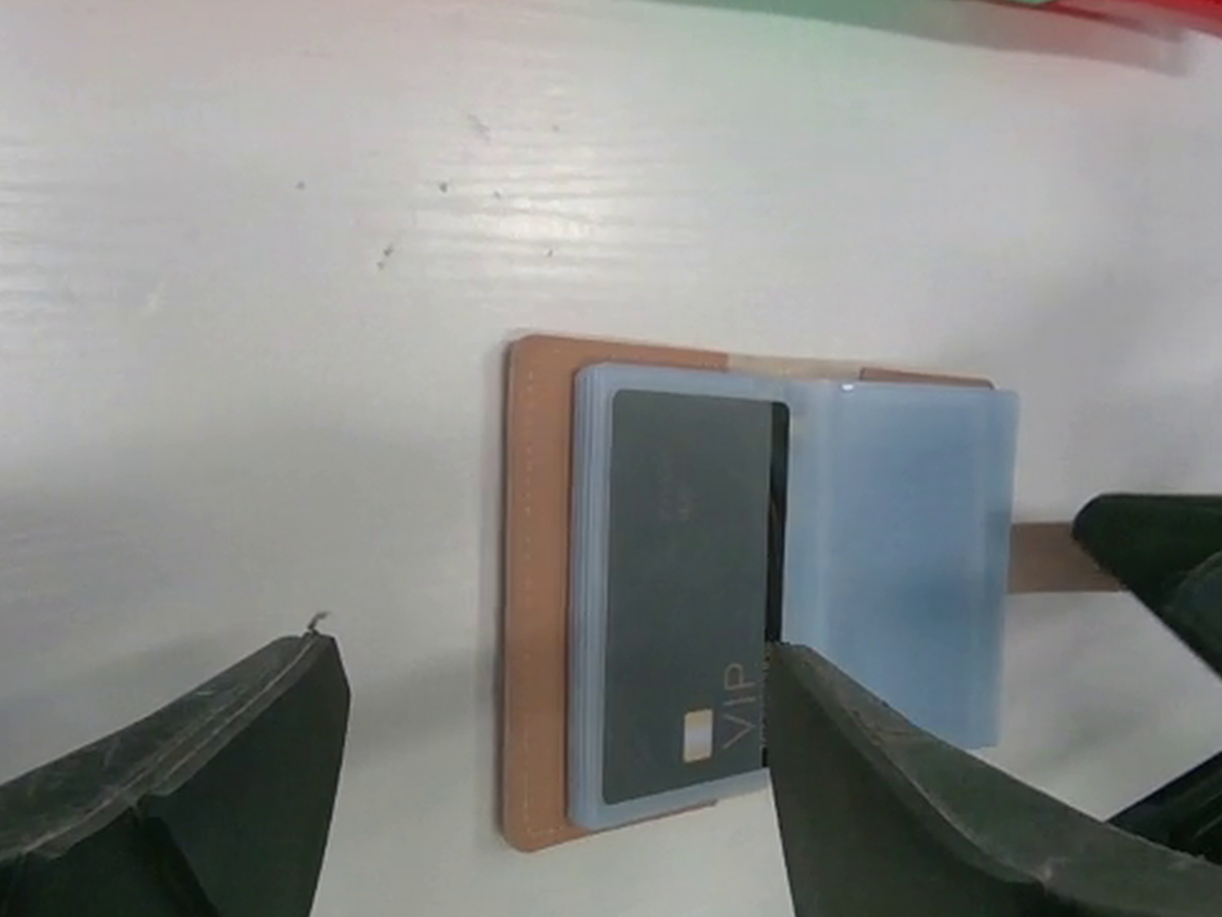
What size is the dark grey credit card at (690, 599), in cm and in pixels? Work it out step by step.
True size ≈ 8.6 cm
Opposite edges: (680, 787), (701, 395)
Size in the image = √((701 - 680)² + (787 - 395)²) = 393 px
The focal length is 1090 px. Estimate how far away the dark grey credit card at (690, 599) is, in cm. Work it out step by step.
Distance = focal length · true size / size in the image = 1090 · 8.6 / 393 = 23.9 cm
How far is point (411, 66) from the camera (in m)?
0.196
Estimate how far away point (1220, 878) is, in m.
0.069
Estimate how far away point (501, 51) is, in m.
0.207
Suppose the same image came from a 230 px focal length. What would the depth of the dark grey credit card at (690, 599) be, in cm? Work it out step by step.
Distance = focal length · true size / size in the image = 230 · 8.6 / 393 = 5.0 cm
